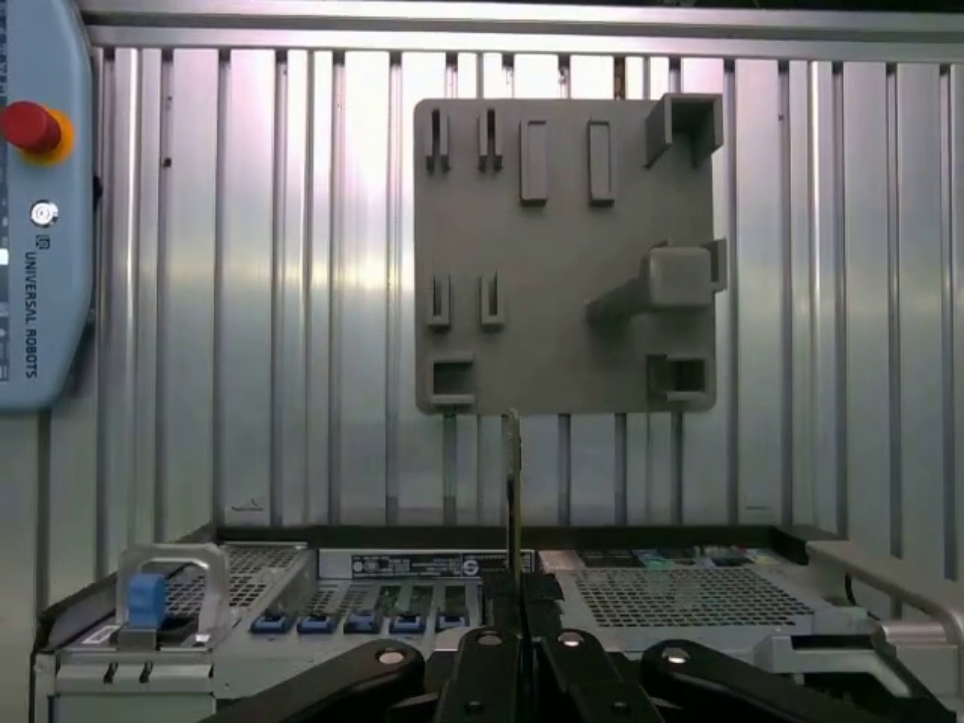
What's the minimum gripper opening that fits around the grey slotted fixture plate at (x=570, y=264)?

7.9 inches

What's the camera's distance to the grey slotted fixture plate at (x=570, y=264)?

16.1 inches

